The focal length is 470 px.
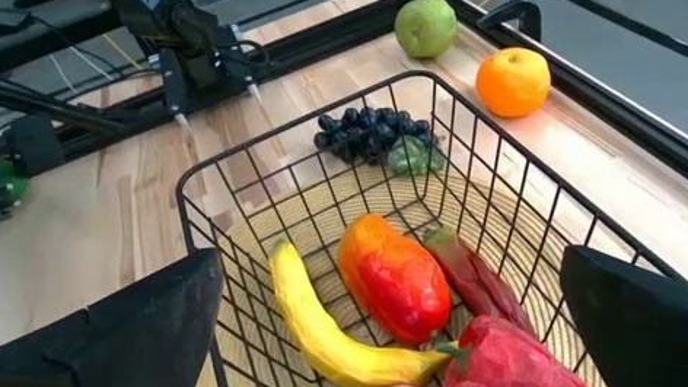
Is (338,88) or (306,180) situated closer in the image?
(306,180)

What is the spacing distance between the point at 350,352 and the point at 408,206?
172 mm

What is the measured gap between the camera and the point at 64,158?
64.5cm

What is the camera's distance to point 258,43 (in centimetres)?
76.1

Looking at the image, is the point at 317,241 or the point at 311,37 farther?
the point at 311,37

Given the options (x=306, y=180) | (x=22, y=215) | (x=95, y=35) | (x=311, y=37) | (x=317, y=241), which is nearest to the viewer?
(x=317, y=241)

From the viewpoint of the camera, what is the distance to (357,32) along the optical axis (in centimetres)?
69.4

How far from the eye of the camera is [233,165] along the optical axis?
56.4 cm

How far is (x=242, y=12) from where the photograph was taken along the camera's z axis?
10.084 ft

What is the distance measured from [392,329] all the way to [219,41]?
1.741ft

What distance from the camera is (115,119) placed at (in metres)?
0.656

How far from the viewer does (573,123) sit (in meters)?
0.483

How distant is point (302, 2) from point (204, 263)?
318.3 cm

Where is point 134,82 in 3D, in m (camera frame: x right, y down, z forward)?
(-0.336, -0.179, 0.760)

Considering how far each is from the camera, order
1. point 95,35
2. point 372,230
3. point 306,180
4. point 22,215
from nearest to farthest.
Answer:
point 372,230
point 306,180
point 22,215
point 95,35

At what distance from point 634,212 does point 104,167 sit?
0.611 metres

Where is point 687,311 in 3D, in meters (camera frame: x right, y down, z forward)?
(0.053, 0.018, 0.071)

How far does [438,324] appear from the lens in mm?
332

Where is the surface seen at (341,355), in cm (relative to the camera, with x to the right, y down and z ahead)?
(-0.1, 11.1, 32.7)

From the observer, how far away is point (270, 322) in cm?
37.4

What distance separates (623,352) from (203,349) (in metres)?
0.080

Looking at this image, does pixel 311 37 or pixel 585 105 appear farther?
pixel 311 37

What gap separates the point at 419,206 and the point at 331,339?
0.561 ft
